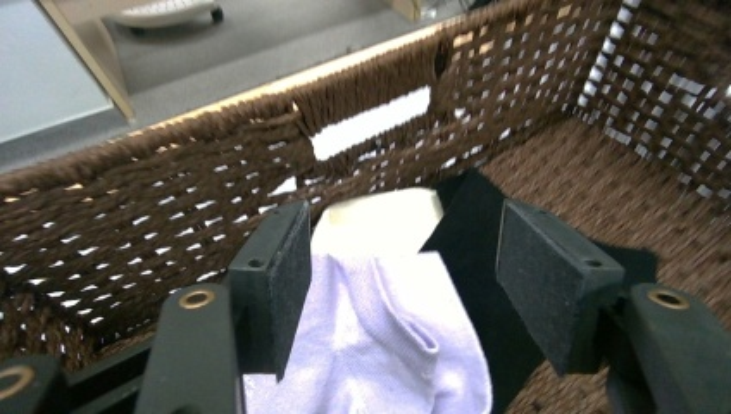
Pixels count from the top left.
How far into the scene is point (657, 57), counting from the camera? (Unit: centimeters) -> ~24 cm
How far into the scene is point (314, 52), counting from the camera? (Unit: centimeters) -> ~150 cm
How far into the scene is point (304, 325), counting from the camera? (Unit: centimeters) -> ~17 cm
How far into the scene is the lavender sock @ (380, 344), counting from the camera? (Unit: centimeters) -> ~17 cm
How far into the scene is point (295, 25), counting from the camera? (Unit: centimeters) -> ~162 cm
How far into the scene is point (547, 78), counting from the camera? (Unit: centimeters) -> ~26 cm
